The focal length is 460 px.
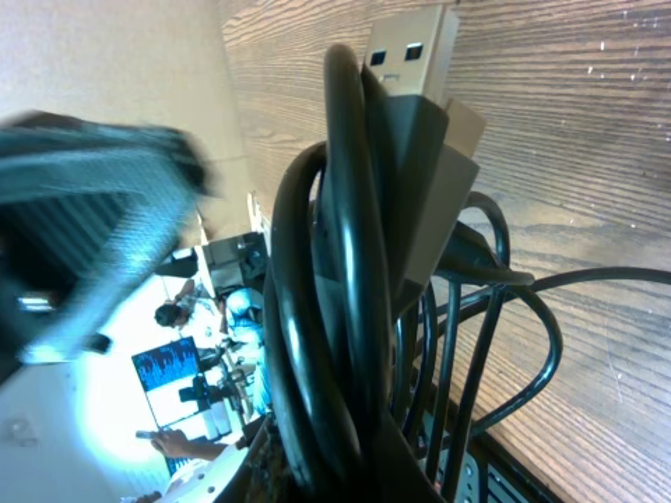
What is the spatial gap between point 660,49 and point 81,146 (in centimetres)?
20.6

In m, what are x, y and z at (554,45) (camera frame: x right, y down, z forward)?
(0.105, -0.099, 0.213)

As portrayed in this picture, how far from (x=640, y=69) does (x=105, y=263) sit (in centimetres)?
21.1

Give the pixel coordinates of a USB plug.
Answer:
[413, 41]

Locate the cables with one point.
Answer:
(337,280)

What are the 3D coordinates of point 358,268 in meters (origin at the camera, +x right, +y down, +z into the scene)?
(0.004, 0.003, 0.071)

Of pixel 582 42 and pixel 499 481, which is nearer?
pixel 582 42

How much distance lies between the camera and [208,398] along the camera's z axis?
2.676m

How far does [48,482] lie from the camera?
129.82 inches

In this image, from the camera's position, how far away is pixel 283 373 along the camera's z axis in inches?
2.80

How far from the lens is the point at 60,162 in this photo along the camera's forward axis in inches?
4.35

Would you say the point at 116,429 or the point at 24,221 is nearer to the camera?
the point at 24,221

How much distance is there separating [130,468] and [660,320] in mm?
4032

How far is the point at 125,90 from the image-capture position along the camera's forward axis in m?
0.740

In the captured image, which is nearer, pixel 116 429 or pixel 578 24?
pixel 578 24

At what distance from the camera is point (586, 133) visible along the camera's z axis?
0.210 m

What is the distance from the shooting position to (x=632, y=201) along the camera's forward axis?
0.200 meters

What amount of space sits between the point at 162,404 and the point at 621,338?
2984mm

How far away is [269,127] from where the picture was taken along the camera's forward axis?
2.219ft
